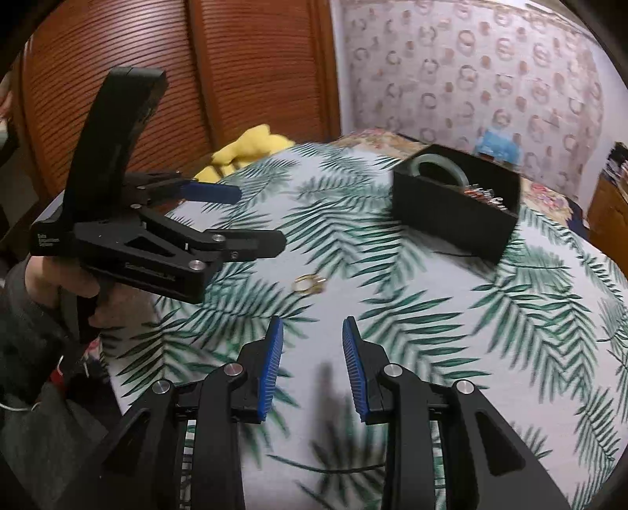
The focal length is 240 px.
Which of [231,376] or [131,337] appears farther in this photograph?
[131,337]

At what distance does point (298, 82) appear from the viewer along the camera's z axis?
0.992 meters

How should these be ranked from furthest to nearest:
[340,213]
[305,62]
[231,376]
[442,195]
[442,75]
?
[442,75], [305,62], [340,213], [442,195], [231,376]

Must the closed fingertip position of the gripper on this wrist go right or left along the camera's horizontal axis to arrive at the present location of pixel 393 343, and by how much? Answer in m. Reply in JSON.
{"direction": "right", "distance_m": 0.053}

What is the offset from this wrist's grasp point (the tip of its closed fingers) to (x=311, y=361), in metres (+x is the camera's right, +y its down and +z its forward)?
(-0.002, 0.027, 0.019)

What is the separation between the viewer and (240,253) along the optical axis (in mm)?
129

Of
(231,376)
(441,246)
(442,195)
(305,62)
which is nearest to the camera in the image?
(231,376)

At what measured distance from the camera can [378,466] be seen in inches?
3.72

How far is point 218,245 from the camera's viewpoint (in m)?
0.115

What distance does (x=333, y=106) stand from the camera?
1259 mm

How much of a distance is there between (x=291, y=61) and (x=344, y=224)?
46.18 inches

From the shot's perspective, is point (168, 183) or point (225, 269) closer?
point (168, 183)

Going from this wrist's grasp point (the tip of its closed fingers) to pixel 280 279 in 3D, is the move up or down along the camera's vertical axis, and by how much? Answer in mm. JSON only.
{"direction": "up", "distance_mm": 24}

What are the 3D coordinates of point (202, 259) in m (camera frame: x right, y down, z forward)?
(-0.051, -0.003, 0.103)

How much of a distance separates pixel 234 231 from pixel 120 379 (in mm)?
167

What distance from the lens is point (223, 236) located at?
0.120m

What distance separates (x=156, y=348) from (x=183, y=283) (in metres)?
0.111

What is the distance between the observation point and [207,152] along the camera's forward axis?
0.864 m

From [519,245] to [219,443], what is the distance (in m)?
0.298

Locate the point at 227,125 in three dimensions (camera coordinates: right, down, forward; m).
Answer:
(-0.357, -0.581, 0.843)

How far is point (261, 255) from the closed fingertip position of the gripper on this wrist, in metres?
0.056

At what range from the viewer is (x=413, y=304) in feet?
0.552

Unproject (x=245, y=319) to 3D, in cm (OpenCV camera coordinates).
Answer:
(-5.2, 4.2, 17.7)

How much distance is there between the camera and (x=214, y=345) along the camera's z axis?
163mm

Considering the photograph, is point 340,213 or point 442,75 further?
point 442,75

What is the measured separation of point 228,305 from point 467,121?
2.140 m

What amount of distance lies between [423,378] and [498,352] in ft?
0.207
